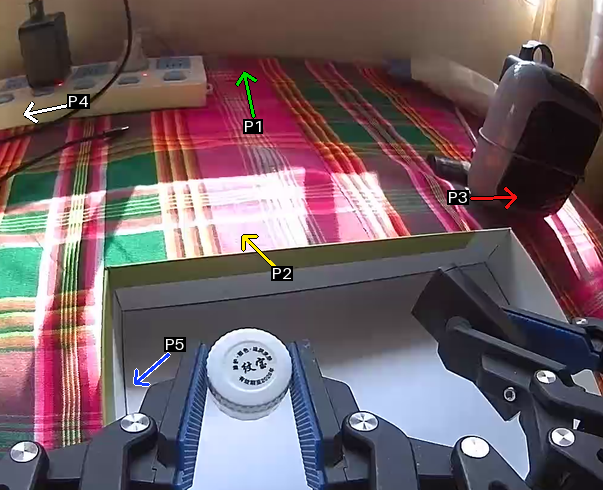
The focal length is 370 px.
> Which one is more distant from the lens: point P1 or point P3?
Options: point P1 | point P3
point P1
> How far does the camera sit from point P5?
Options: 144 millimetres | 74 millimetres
144 millimetres
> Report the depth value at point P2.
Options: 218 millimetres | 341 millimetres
218 millimetres
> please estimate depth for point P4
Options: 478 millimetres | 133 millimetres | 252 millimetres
252 millimetres
